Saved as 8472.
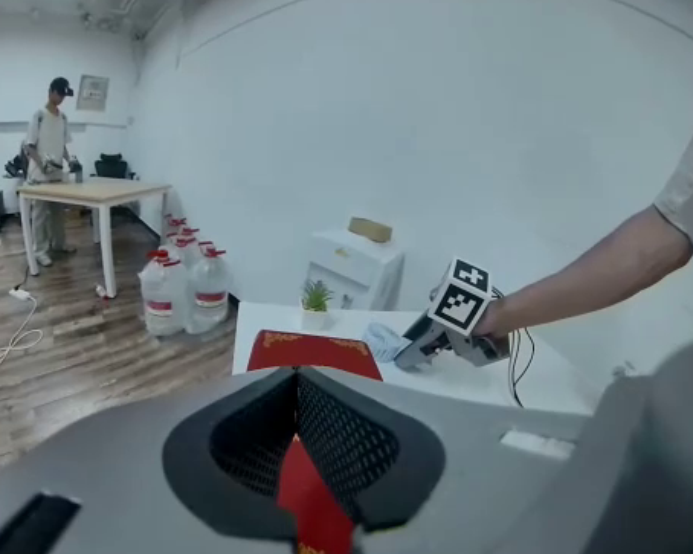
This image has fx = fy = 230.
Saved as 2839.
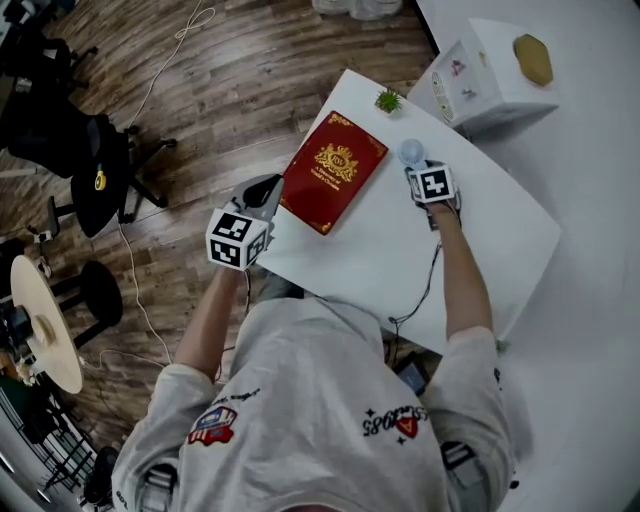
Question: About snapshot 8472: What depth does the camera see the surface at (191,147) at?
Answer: 1502 millimeters

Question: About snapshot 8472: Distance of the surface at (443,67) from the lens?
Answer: 699 millimeters

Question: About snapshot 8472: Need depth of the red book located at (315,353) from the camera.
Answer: 323 millimeters

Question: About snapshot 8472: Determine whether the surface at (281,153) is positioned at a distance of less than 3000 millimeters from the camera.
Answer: yes

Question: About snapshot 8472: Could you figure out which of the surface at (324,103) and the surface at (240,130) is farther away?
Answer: the surface at (240,130)

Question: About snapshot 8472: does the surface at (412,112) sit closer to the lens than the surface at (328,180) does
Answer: yes

